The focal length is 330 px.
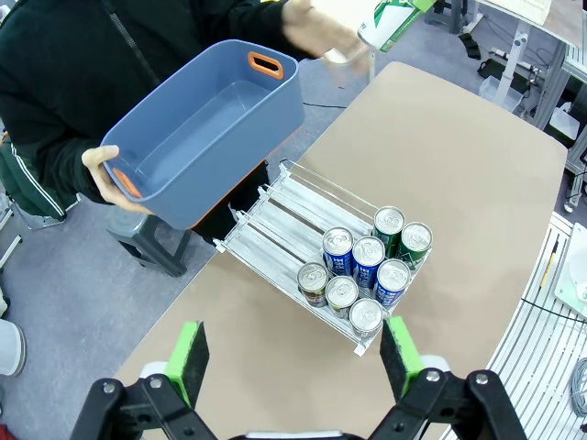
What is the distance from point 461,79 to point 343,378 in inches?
91.35

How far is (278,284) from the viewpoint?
65.1 cm

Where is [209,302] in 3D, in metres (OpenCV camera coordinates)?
(-0.178, 0.169, 0.659)

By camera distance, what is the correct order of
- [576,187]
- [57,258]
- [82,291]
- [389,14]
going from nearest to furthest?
[389,14]
[576,187]
[82,291]
[57,258]

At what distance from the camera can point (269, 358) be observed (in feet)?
1.940

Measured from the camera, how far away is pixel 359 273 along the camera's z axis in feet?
1.770

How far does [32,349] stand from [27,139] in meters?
1.947

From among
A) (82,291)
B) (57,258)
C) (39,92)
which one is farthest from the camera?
(57,258)

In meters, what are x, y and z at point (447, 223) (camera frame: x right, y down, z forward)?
(0.324, 0.003, 0.653)

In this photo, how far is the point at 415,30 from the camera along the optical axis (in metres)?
2.384

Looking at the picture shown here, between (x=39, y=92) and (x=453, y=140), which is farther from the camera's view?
(x=453, y=140)

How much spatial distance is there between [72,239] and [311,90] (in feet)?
6.502

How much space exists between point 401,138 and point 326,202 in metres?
0.256

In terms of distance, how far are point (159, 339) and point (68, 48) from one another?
605 millimetres

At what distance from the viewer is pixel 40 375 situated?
58.44 inches

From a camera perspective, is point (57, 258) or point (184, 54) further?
point (57, 258)

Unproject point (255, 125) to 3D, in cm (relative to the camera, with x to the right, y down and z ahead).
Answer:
(-5.0, -12.3, 40.4)

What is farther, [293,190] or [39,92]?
[293,190]

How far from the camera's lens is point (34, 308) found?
1.717m

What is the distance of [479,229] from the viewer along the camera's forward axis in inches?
24.90

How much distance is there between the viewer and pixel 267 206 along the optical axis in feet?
2.407

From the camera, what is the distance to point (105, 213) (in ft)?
6.489

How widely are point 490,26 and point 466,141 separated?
264.4cm
